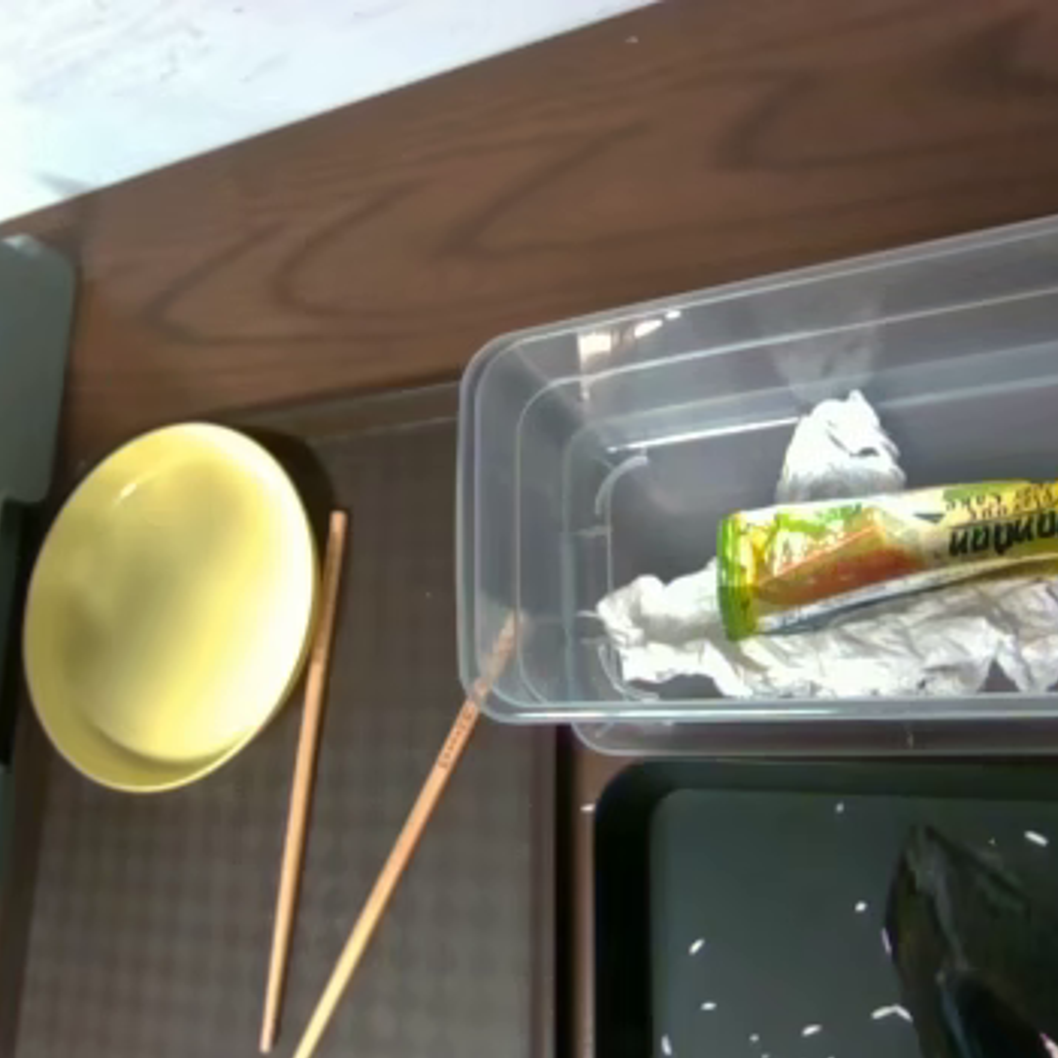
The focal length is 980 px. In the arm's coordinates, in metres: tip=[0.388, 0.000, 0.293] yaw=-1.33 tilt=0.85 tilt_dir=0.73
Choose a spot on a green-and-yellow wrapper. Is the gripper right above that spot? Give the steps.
Green-and-yellow wrapper: pixel (814, 557)
Where the gripper would land: (800, 857)
Error right in the picture ≈ 0.020 m
Error up in the picture ≈ 0.098 m
Picture right, in the arm's axes = (cos(yaw), sin(yaw)) = (cos(-1.33), sin(-1.33)) = (0.238, -0.971)
Picture up, in the arm's axes = (-sin(yaw), cos(yaw)) = (0.971, 0.238)
Move = error right * picture right + error up * picture up = 0.020 * (0.238, -0.971) + 0.098 * (0.971, 0.238) = (0.100, 0.004) m
Goal = tip + move = (0.388, 0.000) + (0.100, 0.004) = (0.488, 0.004) m
Length of the move = sqrt(0.100^2 + 0.004^2) = 0.100 m
Lined up (within 0.02 m)? 0.100 >= 0.02, so no
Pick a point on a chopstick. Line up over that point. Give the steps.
Chopstick: pixel (337, 518)
Where the gripper would land: (800, 857)
Error right in the picture ≈ -0.189 m
Error up in the picture ≈ 0.152 m
Picture right, in the arm's axes = (cos(yaw), sin(yaw)) = (cos(-1.33), sin(-1.33)) = (0.238, -0.971)
Picture up, in the arm's axes = (-sin(yaw), cos(yaw)) = (0.971, 0.238)
Move = error right * picture right + error up * picture up = -0.189 * (0.238, -0.971) + 0.152 * (0.971, 0.238) = (0.103, 0.220) m
Goal = tip + move = (0.388, 0.000) + (0.103, 0.220) = (0.491, 0.220) m
Length of the move = sqrt(0.103^2 + 0.220^2) = 0.243 m
Already lined up (within 0.02 m)? 0.243 >= 0.02, so no
